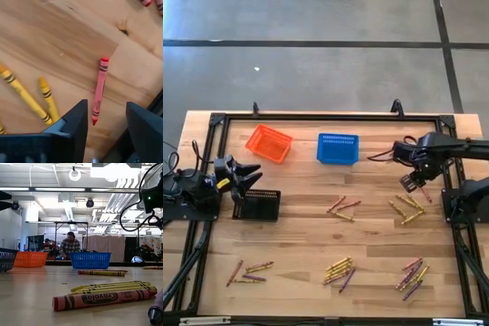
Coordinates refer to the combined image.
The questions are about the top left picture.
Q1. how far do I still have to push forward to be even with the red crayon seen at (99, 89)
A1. 64mm.

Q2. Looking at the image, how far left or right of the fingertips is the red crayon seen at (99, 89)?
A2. Left by 8mm.

